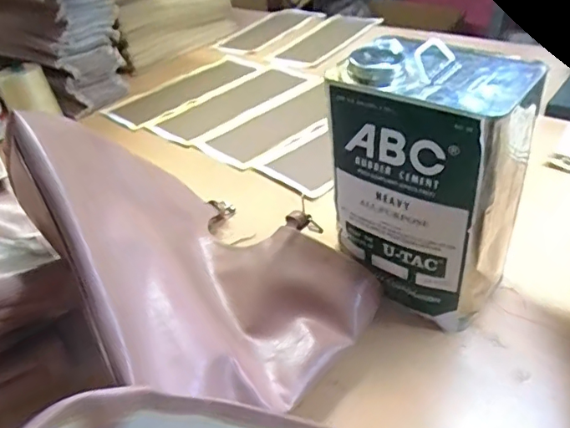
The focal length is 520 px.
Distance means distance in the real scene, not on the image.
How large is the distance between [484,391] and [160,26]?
988 mm

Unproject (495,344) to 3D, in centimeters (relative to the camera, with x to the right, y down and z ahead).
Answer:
(19.4, 12.1, 47.8)

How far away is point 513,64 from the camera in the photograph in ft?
1.390

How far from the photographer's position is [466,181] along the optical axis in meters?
0.392

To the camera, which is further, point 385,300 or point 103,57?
point 103,57

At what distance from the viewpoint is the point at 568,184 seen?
2.157 feet

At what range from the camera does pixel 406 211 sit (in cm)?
44.1

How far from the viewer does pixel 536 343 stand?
0.473 m

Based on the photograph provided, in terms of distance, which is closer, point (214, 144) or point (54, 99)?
point (214, 144)

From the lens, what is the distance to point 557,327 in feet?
1.593

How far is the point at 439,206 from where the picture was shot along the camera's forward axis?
422 millimetres

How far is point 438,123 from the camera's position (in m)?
0.384

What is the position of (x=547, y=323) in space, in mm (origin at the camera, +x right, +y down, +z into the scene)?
(250, 104, 492)

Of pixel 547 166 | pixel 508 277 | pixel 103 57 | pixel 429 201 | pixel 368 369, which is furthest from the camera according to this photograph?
pixel 103 57

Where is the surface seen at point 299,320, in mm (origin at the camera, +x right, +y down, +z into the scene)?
(13, 98, 474)

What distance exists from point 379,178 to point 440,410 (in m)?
0.203

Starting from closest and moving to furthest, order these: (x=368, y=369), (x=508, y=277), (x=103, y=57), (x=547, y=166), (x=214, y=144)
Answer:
(x=368, y=369) < (x=508, y=277) < (x=547, y=166) < (x=214, y=144) < (x=103, y=57)

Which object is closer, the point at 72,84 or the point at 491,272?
the point at 491,272

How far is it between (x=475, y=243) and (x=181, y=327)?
254mm

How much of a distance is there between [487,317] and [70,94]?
2.561ft

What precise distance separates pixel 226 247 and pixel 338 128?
0.639 ft

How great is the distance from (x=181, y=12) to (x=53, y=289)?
910 millimetres

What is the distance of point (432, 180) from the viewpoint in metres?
0.410
